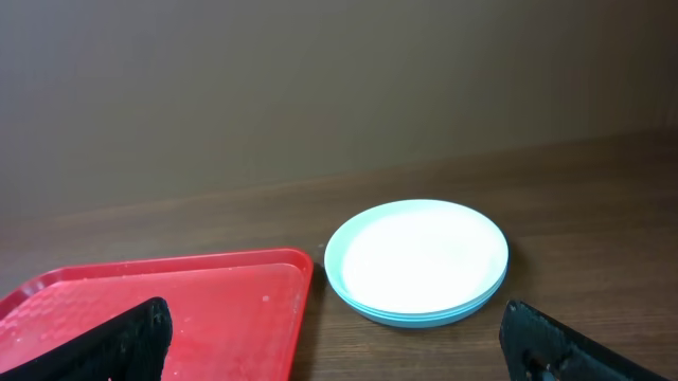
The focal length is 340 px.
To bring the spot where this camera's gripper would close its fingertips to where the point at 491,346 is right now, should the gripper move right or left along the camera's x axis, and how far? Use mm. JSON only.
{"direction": "right", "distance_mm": 124}

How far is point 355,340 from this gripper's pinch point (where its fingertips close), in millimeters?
230

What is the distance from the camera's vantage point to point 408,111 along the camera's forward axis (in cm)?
55.8

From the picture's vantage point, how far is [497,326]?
11.35 inches

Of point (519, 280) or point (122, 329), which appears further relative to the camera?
point (519, 280)

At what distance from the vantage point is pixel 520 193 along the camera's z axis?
18.10 inches

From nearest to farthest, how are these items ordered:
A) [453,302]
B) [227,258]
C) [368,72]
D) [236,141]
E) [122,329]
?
[122,329] < [453,302] < [227,258] < [368,72] < [236,141]

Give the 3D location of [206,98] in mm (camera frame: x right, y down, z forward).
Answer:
(-217, -151, 573)

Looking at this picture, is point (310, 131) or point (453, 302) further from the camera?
point (310, 131)

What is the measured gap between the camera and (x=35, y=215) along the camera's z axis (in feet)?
2.356

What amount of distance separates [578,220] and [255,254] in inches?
15.01

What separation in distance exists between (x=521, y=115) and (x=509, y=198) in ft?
0.567

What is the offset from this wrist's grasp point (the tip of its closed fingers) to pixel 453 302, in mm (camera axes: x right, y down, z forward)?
(108, 69, 218)

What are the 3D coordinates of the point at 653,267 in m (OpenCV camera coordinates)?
(0.291, 0.072, 0.312)

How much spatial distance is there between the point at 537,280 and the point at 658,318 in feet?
0.277

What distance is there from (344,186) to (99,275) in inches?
14.74

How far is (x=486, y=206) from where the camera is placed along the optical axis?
0.447m

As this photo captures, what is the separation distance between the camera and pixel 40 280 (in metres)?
0.462

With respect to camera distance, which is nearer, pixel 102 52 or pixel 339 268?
pixel 339 268

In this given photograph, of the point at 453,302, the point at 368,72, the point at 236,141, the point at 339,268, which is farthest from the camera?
the point at 236,141

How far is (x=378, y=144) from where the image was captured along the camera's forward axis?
0.590 m

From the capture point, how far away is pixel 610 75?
0.508 meters

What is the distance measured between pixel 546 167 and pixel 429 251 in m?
0.262

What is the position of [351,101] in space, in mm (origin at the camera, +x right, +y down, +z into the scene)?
(25, -143, 557)

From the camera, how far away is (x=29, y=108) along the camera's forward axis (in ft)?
1.979

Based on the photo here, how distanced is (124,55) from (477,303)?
611 mm

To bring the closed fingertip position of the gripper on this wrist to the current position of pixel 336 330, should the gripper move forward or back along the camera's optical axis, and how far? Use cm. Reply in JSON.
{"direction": "forward", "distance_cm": 22.0}
